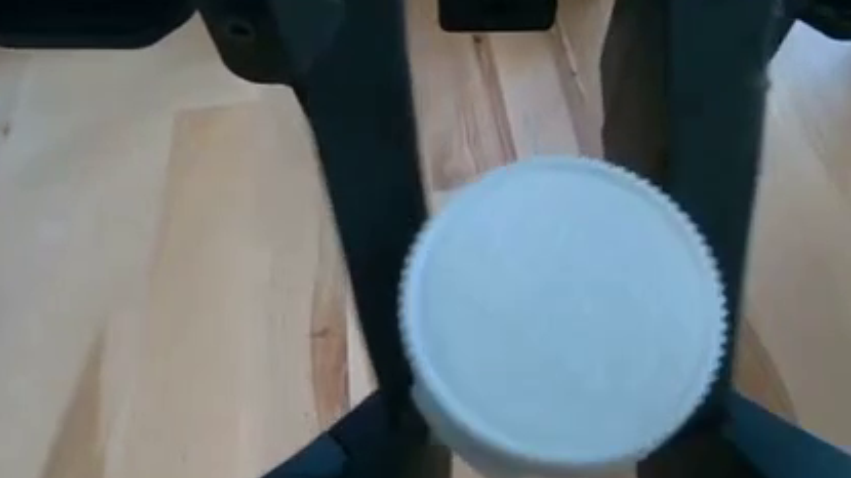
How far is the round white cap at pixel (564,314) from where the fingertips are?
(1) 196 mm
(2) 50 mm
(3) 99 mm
2
